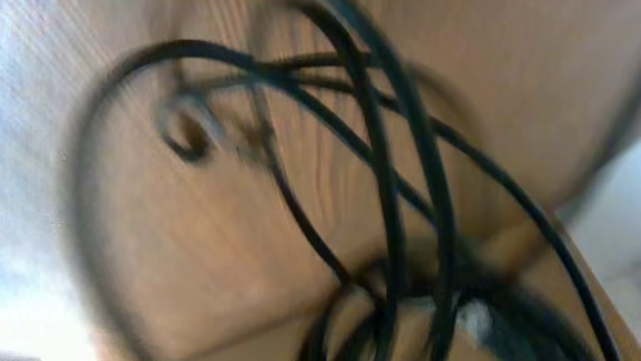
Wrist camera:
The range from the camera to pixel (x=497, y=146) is 42 centimeters.
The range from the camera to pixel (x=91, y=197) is 23 centimeters.
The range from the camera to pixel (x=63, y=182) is 21 centimeters.
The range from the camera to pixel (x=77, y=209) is 24 centimeters.
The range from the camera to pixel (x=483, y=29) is 25 centimeters.
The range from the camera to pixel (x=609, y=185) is 73 centimeters.
